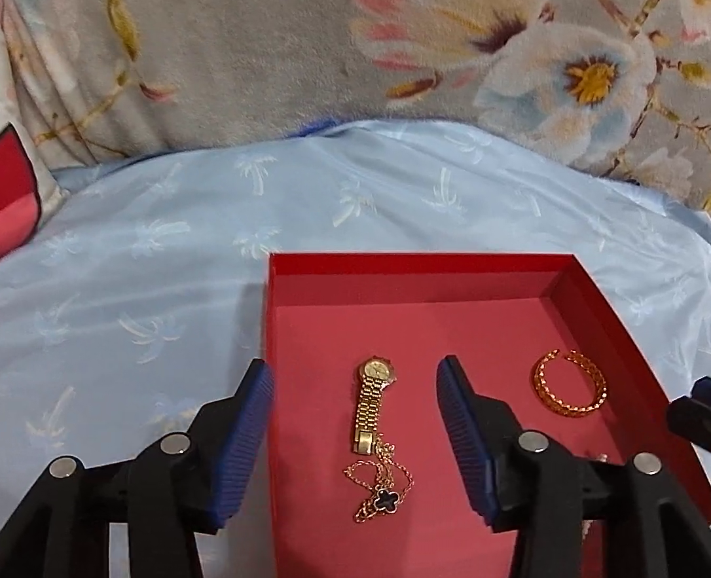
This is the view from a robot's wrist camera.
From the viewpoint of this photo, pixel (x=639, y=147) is 0.404 m away.
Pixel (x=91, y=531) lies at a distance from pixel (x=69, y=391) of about 0.199 m.
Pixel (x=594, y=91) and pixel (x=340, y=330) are 0.369 m apart.
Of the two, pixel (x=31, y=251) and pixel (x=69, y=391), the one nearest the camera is pixel (x=69, y=391).
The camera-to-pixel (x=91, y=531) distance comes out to 0.057 m.
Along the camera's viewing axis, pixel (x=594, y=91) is 0.342 m out.
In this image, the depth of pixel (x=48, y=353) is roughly 0.217 m.
